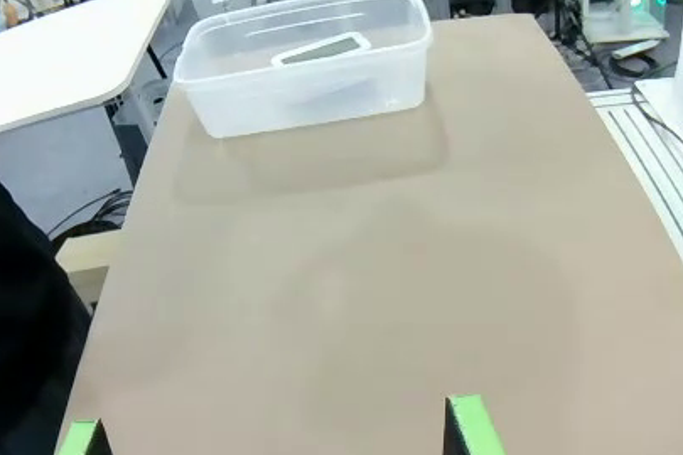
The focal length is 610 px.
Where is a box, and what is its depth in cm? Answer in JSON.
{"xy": [282, 44], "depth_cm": 89.0}
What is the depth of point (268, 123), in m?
0.779
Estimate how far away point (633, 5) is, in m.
2.298
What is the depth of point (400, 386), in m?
0.486
